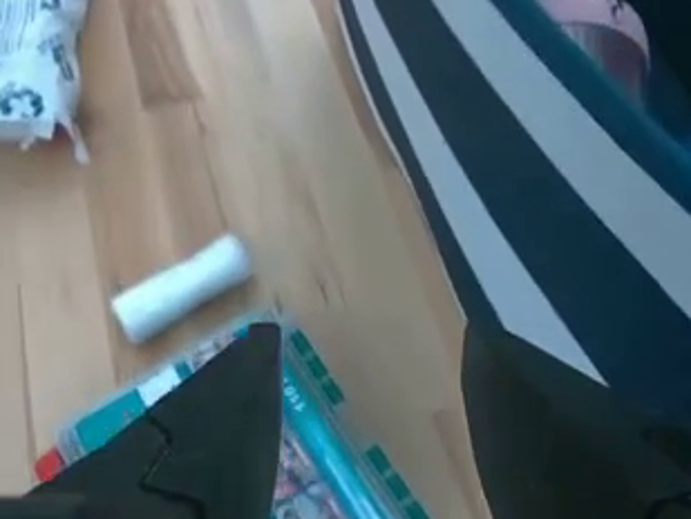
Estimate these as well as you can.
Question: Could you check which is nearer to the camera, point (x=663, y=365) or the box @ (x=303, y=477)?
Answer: point (x=663, y=365)

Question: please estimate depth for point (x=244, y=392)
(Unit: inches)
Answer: 3.2

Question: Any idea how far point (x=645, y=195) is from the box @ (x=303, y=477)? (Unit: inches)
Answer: 8.1

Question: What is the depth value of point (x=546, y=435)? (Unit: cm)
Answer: 8.0

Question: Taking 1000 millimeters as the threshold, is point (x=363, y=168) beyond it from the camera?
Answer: Nope.

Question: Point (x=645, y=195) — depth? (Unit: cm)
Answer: 16.0

